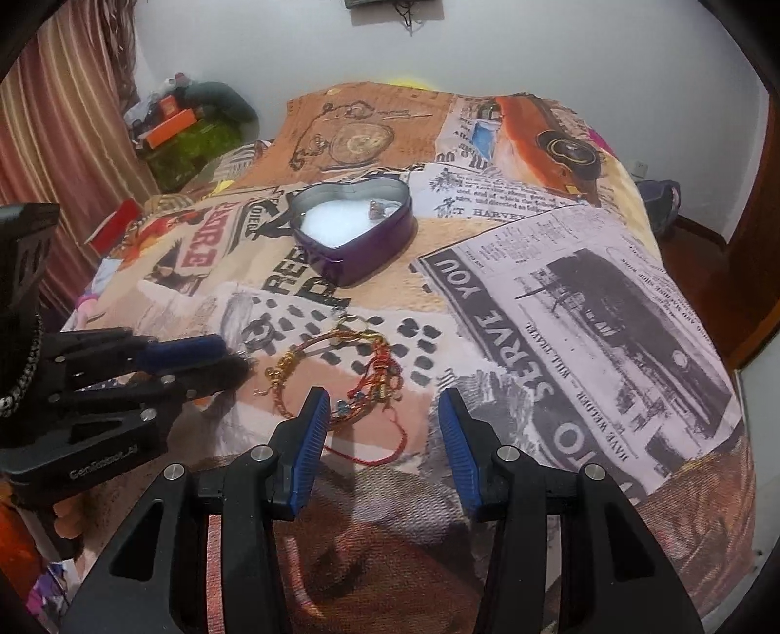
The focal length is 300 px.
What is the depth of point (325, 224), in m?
0.22
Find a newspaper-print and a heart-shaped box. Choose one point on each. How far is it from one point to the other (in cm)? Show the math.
Newspaper-print: at (559, 298), depth ≈ 17.1 cm
Heart-shaped box: at (345, 265), depth ≈ 19.7 cm
Offset in the image plane ≈ 14.1 cm
Depth offset = 19.7 - 17.1 = 2.6 cm
Total distance = sqrt(offset in the image plane^2 + depth offset^2) = sqrt(14.1^2 + 2.6^2) = 14.3 cm
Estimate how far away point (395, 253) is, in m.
0.22
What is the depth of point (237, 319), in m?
0.19
